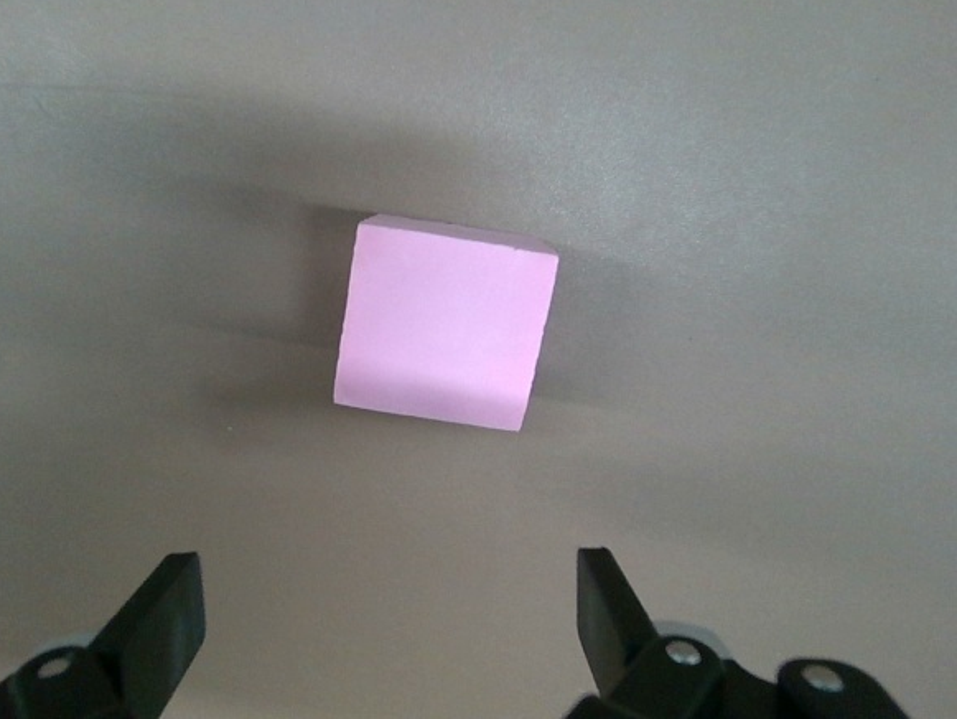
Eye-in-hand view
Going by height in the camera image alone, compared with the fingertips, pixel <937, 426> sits higher.
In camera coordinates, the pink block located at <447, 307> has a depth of 8in.
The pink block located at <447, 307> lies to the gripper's right.
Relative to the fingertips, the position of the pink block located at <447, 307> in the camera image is higher.
